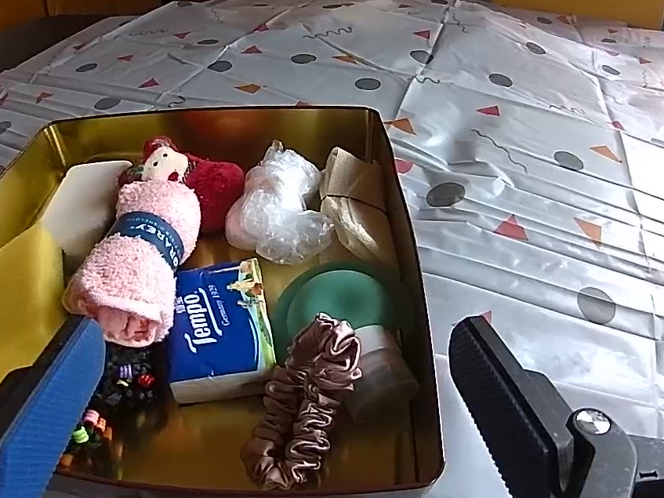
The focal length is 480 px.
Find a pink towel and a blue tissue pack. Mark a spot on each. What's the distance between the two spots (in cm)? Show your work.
Pink towel: at (124, 283), depth ≈ 21.0 cm
Blue tissue pack: at (220, 336), depth ≈ 22.9 cm
Gap in the image plane ≈ 5.1 cm
Depth gap = 22.9 - 21.0 = 1.9 cm
Distance = sqrt(gap in the image plane^2 + depth gap^2) = sqrt(5.1^2 + 1.9^2) = 5.4 cm
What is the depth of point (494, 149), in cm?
40.2
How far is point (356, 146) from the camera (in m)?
0.372
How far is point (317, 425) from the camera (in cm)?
18.9
